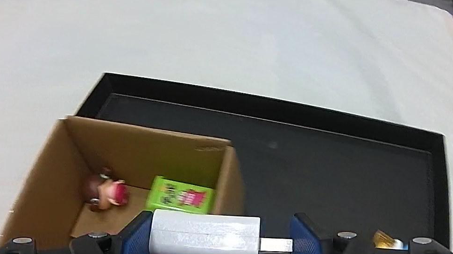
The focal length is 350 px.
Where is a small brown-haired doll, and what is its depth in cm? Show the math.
Location: (102, 192)
Edges: (100, 172), (109, 208)
Span in pixels = sqrt((109 - 100)^2 + (208 - 172)^2) = 37 px
Real span: about 3.6 cm
Distance from the camera = focal length * real span / span in pixels = 350 * 3.6 / 37 = 34.1 cm
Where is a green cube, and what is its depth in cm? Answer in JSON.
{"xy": [167, 194], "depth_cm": 29.1}
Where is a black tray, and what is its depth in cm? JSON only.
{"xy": [352, 171], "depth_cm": 36.6}
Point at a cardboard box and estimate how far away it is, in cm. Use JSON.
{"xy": [51, 213], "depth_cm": 28.1}
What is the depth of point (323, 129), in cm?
39.6
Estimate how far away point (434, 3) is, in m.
1.379
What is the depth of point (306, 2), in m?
0.551
